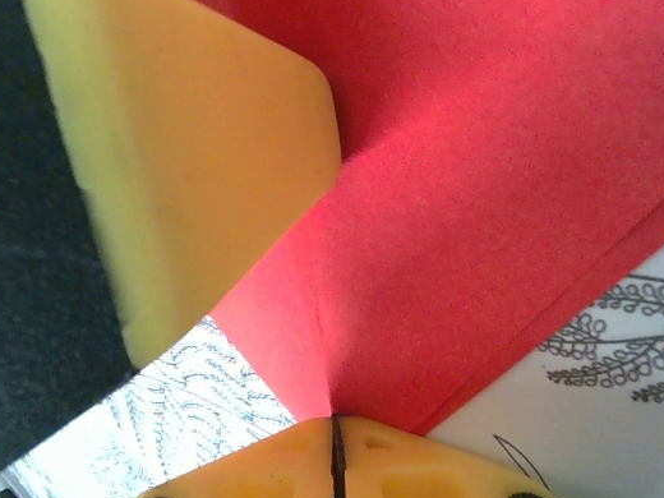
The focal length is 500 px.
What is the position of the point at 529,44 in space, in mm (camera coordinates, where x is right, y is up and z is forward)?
(21, 21, 51)

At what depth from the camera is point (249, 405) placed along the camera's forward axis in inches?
4.40

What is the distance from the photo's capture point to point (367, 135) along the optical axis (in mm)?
68

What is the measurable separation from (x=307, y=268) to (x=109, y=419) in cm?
13.3

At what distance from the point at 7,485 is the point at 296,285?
0.418 m

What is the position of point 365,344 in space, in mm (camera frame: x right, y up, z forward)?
(6, -15, 81)

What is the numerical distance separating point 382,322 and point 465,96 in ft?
0.118

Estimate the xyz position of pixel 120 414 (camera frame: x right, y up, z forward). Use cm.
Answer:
(-7.1, -5.6, 16.8)

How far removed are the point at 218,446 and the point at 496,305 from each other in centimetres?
9.3

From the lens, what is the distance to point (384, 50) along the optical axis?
6.2cm

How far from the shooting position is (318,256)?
8.2 cm

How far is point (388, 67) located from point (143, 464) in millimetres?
161

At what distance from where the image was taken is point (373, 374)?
82mm

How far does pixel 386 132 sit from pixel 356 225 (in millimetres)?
15

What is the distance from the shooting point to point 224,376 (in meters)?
0.115

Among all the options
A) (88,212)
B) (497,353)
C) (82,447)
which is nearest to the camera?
(88,212)

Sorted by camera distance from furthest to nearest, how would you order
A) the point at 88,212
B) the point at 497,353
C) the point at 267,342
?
the point at 267,342, the point at 497,353, the point at 88,212

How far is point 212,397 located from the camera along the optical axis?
0.400 ft

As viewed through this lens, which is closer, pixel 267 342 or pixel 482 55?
pixel 482 55

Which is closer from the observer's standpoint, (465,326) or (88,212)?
(88,212)

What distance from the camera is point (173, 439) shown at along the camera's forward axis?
14.6 centimetres

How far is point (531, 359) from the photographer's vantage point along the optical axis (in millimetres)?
64
